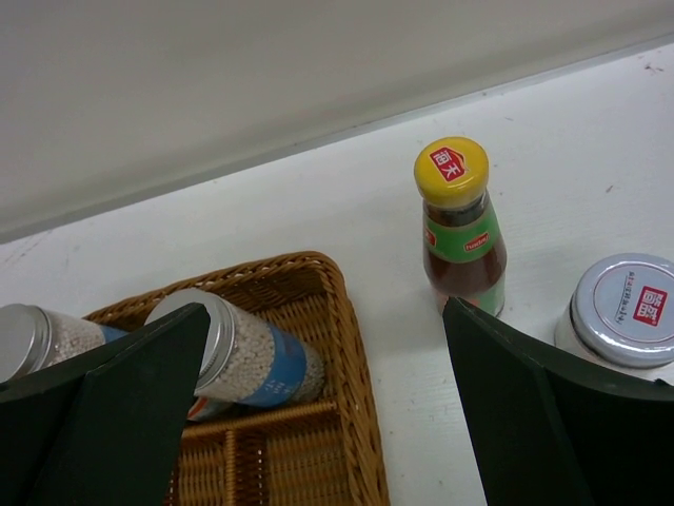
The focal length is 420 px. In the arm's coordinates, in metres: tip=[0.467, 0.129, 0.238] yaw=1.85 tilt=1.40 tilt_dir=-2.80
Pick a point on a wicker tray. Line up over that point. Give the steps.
Wicker tray: pixel (312, 453)
Where the gripper would land: (424, 407)
Error right in the image ≈ -0.091 m
Error up in the image ≈ -0.030 m
Image right, in the arm's axes = (cos(yaw), sin(yaw)) = (cos(1.85), sin(1.85)) = (-0.276, 0.961)
Image up, in the arm's axes = (-sin(yaw), cos(yaw)) = (-0.961, -0.276)
Move = error right × image right + error up × image up = -0.091 × (-0.276, 0.961) + (-0.030) × (-0.961, -0.276) = (0.054, -0.079) m
Goal = tip + move = (0.467, 0.129) + (0.054, -0.079) = (0.521, 0.050) m
Length of the move = √(0.054² + (-0.079)²) = 0.096 m
Lined up already (within 0.02 m)? 0.096 ≥ 0.02, so no
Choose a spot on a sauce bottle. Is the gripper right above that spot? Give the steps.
Sauce bottle: pixel (464, 248)
Where the gripper would land: (424, 407)
Error right in the image ≈ 0.051 m
Error up in the image ≈ 0.055 m
Image right, in the arm's axes = (cos(yaw), sin(yaw)) = (cos(1.85), sin(1.85)) = (-0.276, 0.961)
Image up, in the arm's axes = (-sin(yaw), cos(yaw)) = (-0.961, -0.276)
Move = error right × image right + error up × image up = 0.051 × (-0.276, 0.961) + 0.055 × (-0.961, -0.276) = (-0.067, 0.034) m
Goal = tip + move = (0.467, 0.129) + (-0.067, 0.034) = (0.400, 0.163) m
Length of the move = √((-0.067)² + 0.034²) = 0.075 m
Lined up (within 0.02 m)? 0.075 ≥ 0.02, so no
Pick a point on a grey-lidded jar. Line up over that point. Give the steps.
Grey-lidded jar: pixel (616, 324)
Where the gripper would land: (424, 407)
Error right in the image ≈ 0.122 m
Error up in the image ≈ 0.020 m
Image right, in the arm's axes = (cos(yaw), sin(yaw)) = (cos(1.85), sin(1.85)) = (-0.276, 0.961)
Image up, in the arm's axes = (-sin(yaw), cos(yaw)) = (-0.961, -0.276)
Move = error right × image right + error up × image up = 0.122 × (-0.276, 0.961) + 0.020 × (-0.961, -0.276) = (-0.053, 0.112) m
Goal = tip + move = (0.467, 0.129) + (-0.053, 0.112) = (0.414, 0.241) m
Length of the move = √((-0.053)² + 0.112²) = 0.124 m
Lined up already (within 0.02 m)? 0.124 ≥ 0.02, so no
